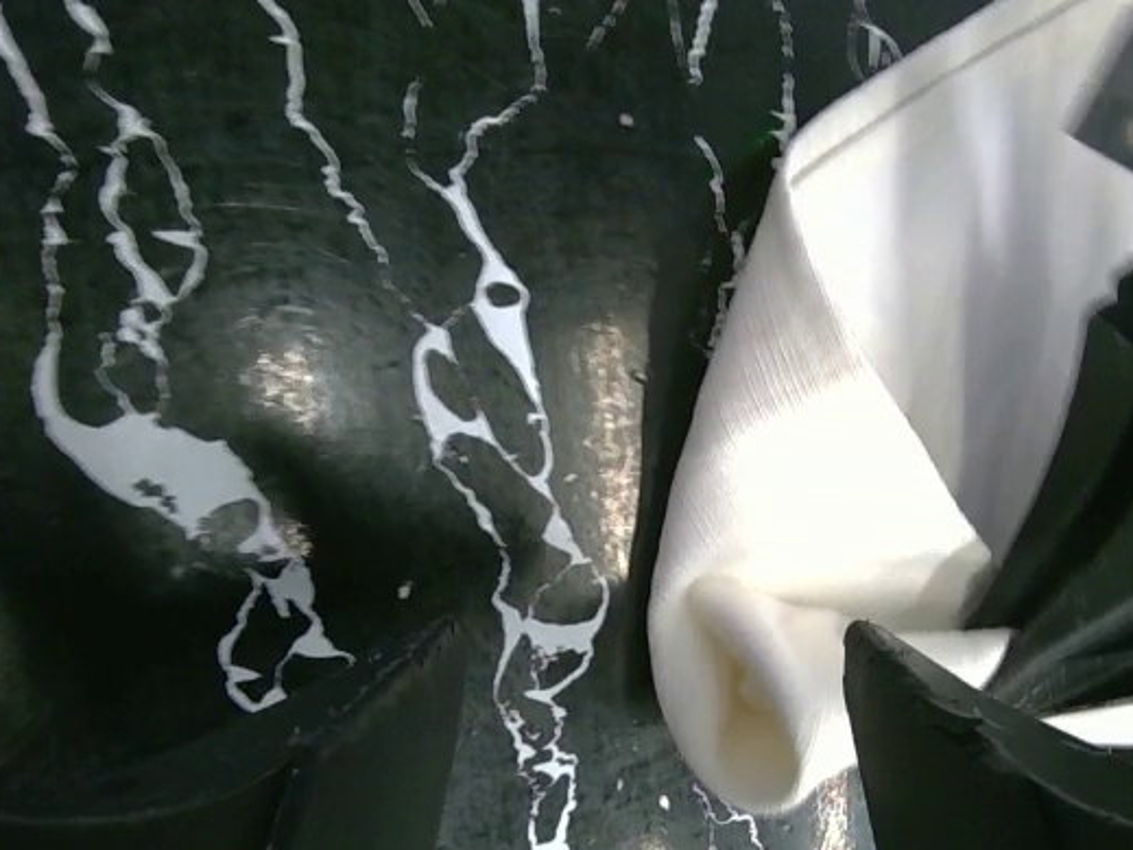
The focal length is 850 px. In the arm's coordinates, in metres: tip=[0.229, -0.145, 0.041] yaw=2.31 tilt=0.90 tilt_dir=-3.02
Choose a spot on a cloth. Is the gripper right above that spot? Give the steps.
Cloth: at (941, 239)
Spot straight below the gripper: (562, 601)
Gap right in the image: about 0.109 m
Gap up in the image: about 0.084 m
Image right, in the arm's axes = (cos(yaw), sin(yaw)) = (cos(2.31), sin(2.31)) = (-0.674, 0.739)
Image up, in the arm's axes = (-sin(yaw), cos(yaw)) = (-0.739, -0.674)
Move = gap right * image right + gap up * image up = 0.109 * (-0.674, 0.739) + 0.084 * (-0.739, -0.674) = (-0.136, 0.024) m
Target = tip + move = (0.229, -0.145) + (-0.136, 0.024) = (0.093, -0.121) m
Length of the move = sqrt((-0.136)^2 + 0.024^2) = 0.138 m
Lined up (within 0.02 m)? 0.138 >= 0.02, so no
